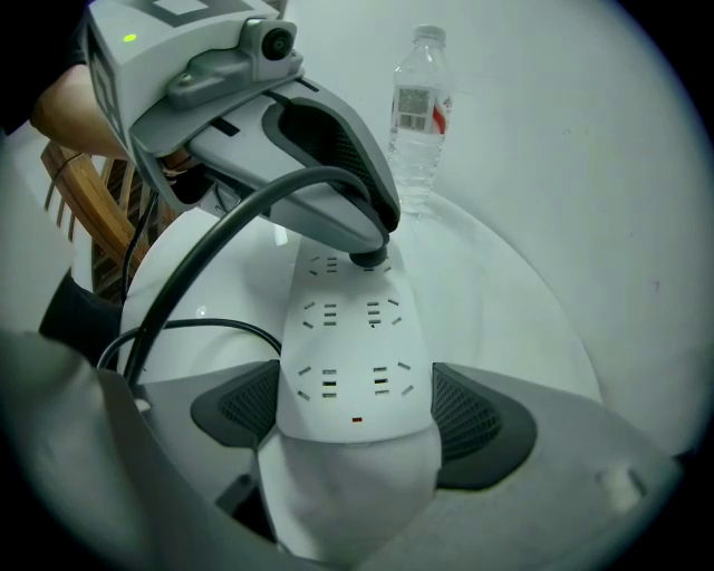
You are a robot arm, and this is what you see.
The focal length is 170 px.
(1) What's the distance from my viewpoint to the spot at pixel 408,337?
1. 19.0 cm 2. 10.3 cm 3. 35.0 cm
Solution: 2
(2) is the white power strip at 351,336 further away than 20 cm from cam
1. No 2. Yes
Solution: 1
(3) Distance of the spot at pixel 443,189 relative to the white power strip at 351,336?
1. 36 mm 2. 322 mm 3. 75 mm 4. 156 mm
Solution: 2
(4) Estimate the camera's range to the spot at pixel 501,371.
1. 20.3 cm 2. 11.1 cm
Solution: 2
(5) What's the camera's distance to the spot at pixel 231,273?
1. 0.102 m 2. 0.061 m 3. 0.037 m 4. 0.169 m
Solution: 4
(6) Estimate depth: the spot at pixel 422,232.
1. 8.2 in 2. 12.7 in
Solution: 1
